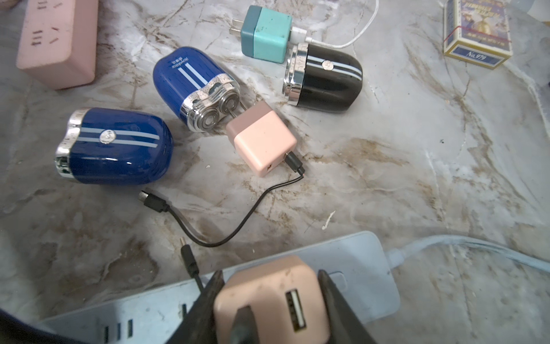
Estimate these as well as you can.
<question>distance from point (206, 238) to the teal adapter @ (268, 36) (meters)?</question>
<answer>approx 0.179 m</answer>
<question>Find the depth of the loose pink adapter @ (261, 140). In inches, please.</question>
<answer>The camera is 5.8 in from the loose pink adapter @ (261, 140).</answer>
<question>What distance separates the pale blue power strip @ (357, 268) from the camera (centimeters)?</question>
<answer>Roughly 13.9 cm.</answer>
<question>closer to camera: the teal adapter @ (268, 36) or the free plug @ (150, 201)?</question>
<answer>The free plug.</answer>
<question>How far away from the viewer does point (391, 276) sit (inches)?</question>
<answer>Around 5.5 in.</answer>
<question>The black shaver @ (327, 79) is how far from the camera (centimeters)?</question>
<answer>16.6 cm or so.</answer>
